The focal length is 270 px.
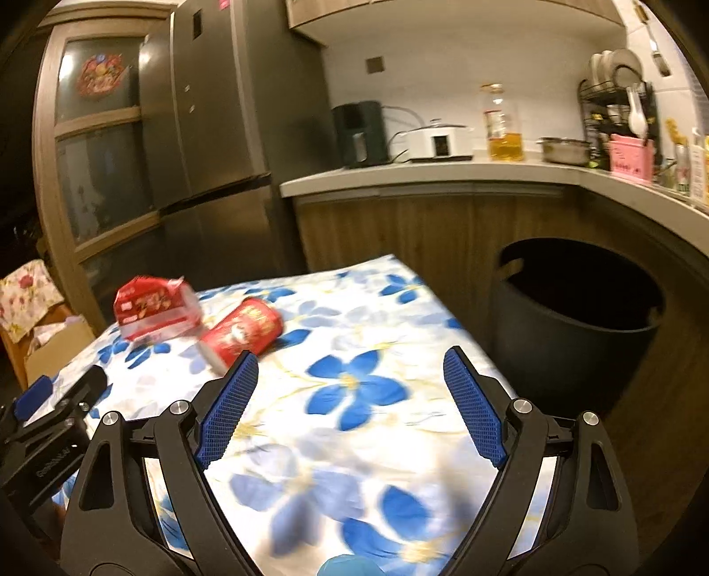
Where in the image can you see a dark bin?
(571, 319)

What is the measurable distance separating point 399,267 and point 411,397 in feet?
1.060

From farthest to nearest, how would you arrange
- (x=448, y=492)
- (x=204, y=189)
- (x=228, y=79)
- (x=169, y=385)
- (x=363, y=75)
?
(x=363, y=75), (x=204, y=189), (x=228, y=79), (x=169, y=385), (x=448, y=492)

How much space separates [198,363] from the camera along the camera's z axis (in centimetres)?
28.6

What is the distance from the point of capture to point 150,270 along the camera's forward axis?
3.648ft

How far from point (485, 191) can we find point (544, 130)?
73.3 cm

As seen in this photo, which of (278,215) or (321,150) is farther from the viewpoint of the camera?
(321,150)

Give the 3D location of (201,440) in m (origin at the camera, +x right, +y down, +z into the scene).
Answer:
(-0.044, 0.046, 0.060)

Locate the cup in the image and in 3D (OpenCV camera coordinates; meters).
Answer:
[246,332], at (-0.108, 0.052, 0.261)

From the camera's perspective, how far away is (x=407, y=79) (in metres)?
1.025

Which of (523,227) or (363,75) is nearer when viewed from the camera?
(523,227)

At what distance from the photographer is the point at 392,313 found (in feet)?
1.187

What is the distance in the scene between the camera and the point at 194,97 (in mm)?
698

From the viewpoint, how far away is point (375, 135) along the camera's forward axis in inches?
40.58

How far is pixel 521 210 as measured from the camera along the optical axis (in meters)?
0.669

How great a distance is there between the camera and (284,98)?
0.855 m

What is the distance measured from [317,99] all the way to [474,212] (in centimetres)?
92.3

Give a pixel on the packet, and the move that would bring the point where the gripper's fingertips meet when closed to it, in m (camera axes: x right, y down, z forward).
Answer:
(153, 308), offset (-0.301, 0.004, 0.199)

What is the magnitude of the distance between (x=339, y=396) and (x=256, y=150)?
2.678 feet

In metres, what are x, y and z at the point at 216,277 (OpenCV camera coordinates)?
(-0.577, -0.021, 1.063)
